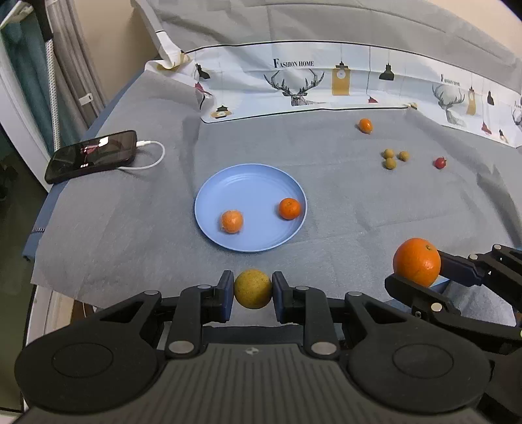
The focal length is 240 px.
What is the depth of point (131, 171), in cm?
32.2
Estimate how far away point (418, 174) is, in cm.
49.8
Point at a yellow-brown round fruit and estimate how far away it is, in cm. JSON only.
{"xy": [253, 288], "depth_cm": 12.6}
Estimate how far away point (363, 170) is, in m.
0.509
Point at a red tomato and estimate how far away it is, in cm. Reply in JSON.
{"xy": [439, 162], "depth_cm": 50.4}
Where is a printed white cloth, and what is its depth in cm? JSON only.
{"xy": [343, 85], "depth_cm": 66.9}
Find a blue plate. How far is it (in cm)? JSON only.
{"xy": [228, 183], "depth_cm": 47.5}
